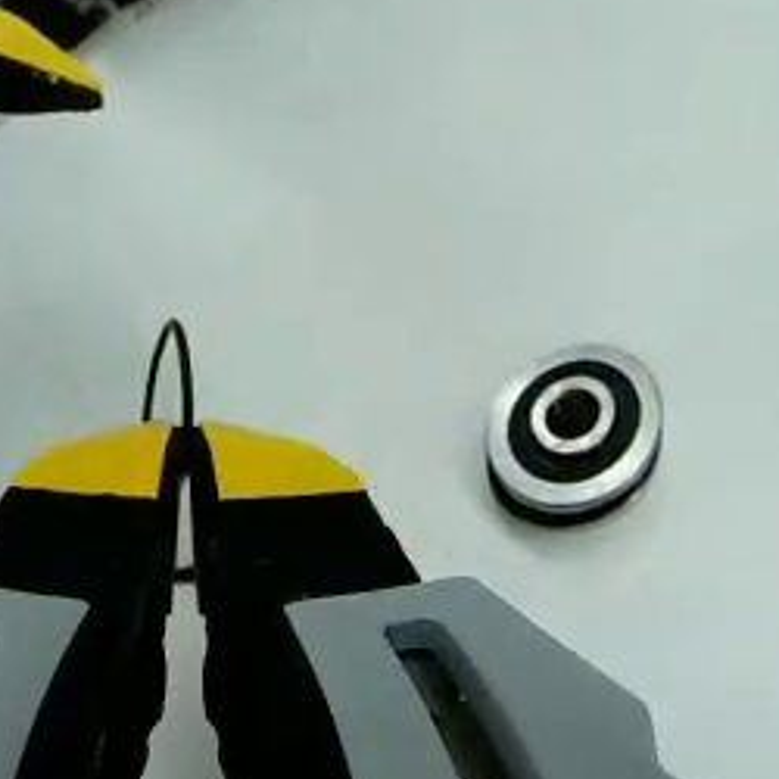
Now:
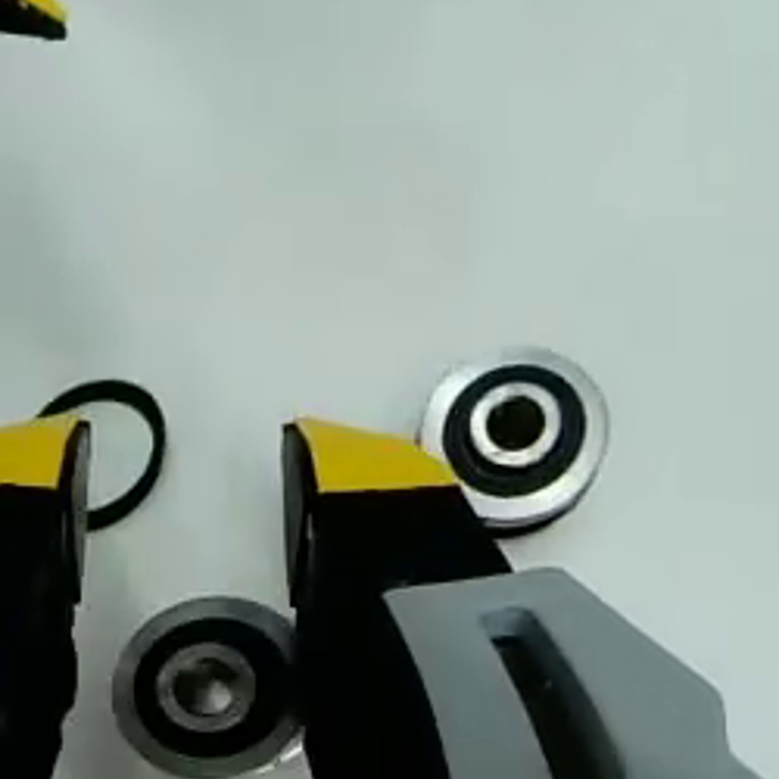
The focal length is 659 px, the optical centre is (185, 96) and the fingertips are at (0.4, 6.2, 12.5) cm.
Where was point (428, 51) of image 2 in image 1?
[457, 91]
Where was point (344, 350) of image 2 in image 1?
[412, 374]
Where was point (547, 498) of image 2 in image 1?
[607, 482]
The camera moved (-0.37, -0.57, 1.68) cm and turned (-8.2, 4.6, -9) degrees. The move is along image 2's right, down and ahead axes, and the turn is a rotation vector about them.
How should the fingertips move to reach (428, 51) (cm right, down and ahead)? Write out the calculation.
Match in image 1: (457, 91)
Lens distortion: too large to triangulate
Estimated depth ≈ 25.9 cm
Right of the camera ≈ 10.1 cm
Down from the camera ≈ -1.9 cm
Offset = (right, down, depth) - fingertips = (10.1, -1.9, 25.9) - (0.4, 6.2, 12.5) = (9.7, -8.1, 13.4) cm
Would closing now pinch that exact spot? no
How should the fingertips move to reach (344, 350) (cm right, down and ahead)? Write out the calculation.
Match in image 1: (412, 374)
Lens distortion: too large to triangulate
Estimated depth ≈ 16.6 cm
Right of the camera ≈ 4.3 cm
Down from the camera ≈ 6.9 cm
Offset = (right, down, depth) - fingertips = (4.3, 6.9, 16.6) - (0.4, 6.2, 12.5) = (3.9, 0.7, 4.1) cm
Would closing now pinch that exact spot? no
